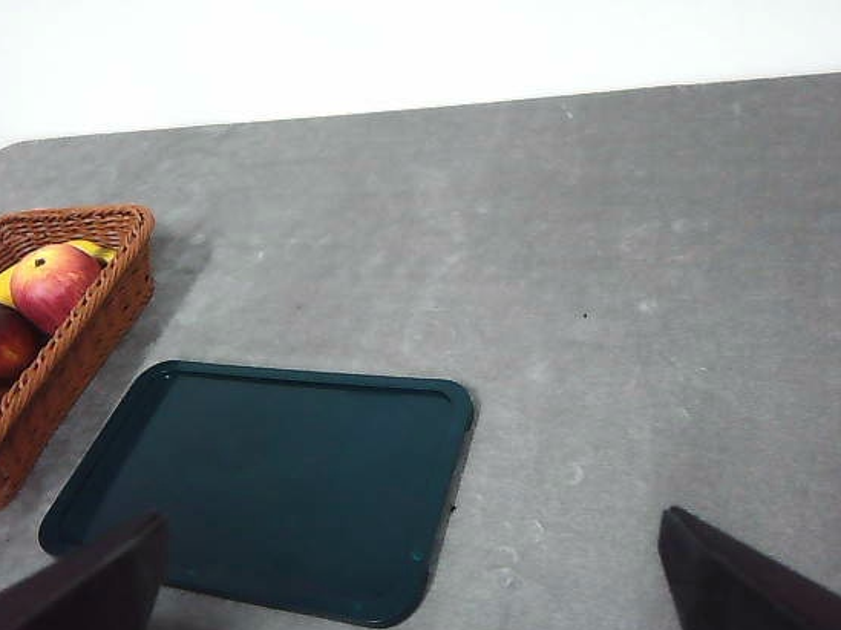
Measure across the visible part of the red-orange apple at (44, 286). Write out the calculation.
Physical size: about 6.5 cm
Edges: (23, 315), (75, 247)
Apparent size = sqrt((75 - 23)^2 + (315 - 247)^2) = 86 px
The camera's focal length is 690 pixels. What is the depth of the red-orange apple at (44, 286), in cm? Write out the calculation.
Distance = focal length * physical size / apparent size = 690 * 6.5 / 86 = 52.2 cm
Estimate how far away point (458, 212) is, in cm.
58.2
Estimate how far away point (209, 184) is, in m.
0.711
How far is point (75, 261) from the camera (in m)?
0.530
